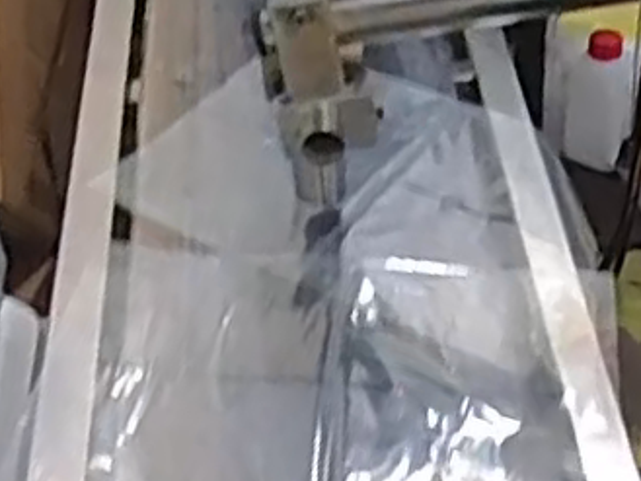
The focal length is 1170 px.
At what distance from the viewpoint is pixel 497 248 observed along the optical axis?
3.150 feet

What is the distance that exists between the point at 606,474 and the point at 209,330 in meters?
0.321

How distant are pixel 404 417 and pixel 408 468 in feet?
0.165

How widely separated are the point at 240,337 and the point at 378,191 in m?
0.201

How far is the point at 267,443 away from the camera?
84.0cm

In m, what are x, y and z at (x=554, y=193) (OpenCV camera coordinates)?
(0.203, -0.041, 1.007)

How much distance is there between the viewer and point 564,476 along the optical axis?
0.784m

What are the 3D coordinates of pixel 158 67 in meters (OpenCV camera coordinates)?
(-0.149, -0.165, 1.180)

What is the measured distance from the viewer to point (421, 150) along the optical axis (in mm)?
1083

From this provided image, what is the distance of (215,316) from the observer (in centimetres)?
92.8

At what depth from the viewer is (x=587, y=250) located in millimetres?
968

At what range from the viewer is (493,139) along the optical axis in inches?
43.24

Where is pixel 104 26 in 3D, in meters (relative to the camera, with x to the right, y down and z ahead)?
(-0.202, -0.206, 1.205)

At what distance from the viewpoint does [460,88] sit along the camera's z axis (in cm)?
114.4

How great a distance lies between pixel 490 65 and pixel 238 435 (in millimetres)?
472

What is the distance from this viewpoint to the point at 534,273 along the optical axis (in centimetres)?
93.2

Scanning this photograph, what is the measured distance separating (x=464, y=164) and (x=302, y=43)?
0.306 meters
